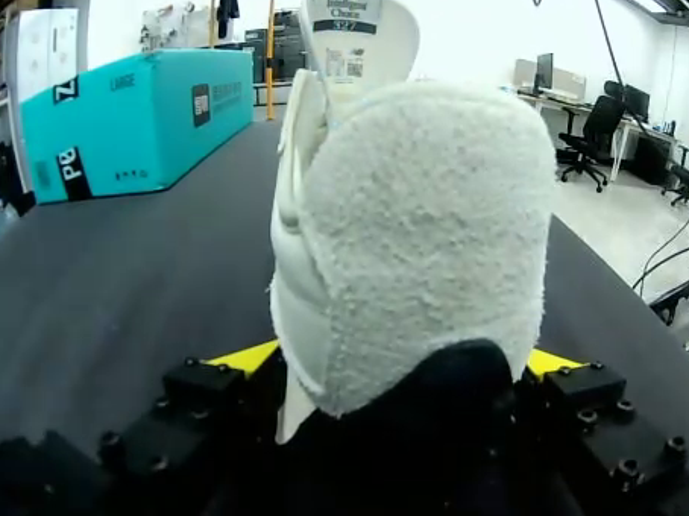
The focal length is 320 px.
- What distance is pixel (248, 232) from the camera at?
- around 240mm
- Which of these two is further from the camera: pixel (539, 35), the shoe @ (405, 243)?
- pixel (539, 35)
- Estimate the distance between the camera and pixel (578, 245).
- around 217mm
